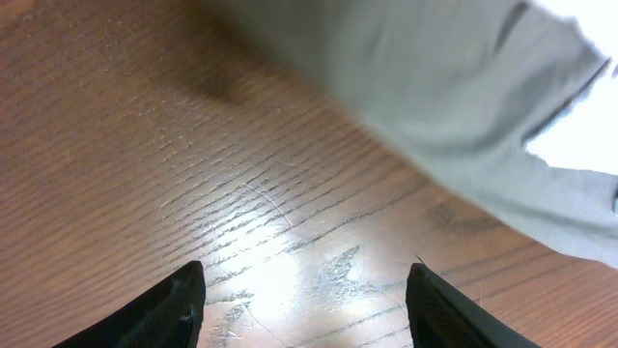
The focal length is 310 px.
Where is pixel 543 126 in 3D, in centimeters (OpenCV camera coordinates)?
(13.8, -2.7, 18.1)

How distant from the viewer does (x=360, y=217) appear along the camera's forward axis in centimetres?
18.6

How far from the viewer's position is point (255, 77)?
158 mm

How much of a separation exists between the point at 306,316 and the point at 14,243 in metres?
0.172

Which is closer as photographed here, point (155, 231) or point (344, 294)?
point (155, 231)

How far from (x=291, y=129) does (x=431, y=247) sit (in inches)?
4.56

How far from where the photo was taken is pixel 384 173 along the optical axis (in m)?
0.179

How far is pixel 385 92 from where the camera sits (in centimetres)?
16.6

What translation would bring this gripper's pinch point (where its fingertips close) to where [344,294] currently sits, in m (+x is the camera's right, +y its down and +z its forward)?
(0.025, 0.043, 0.105)

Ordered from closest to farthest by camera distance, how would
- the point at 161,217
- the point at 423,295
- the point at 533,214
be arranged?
1. the point at 423,295
2. the point at 161,217
3. the point at 533,214

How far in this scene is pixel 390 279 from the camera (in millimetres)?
201

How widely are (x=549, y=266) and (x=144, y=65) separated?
0.277 metres

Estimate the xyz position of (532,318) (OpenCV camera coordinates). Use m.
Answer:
(0.162, 0.105, 0.223)

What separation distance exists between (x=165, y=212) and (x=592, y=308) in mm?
300

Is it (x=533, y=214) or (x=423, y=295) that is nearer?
(x=423, y=295)

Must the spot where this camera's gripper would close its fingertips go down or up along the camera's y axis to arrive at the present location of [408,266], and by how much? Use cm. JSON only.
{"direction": "down", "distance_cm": 2.5}

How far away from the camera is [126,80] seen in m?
0.152

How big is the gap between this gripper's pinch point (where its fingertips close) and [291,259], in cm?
9.6

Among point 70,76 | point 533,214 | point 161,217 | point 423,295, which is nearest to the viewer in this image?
point 423,295

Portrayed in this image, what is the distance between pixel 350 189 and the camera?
18.0cm

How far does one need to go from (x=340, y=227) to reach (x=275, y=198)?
1.68 inches

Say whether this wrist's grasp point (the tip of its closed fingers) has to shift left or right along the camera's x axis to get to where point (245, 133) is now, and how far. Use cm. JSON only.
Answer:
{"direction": "left", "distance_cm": 3.2}

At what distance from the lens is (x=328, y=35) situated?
0.510 ft

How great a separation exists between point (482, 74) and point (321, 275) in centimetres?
14.8

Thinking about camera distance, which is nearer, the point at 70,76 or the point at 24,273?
the point at 70,76

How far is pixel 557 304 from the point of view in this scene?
221mm

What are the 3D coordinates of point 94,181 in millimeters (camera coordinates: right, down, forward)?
(-112, 5, 164)
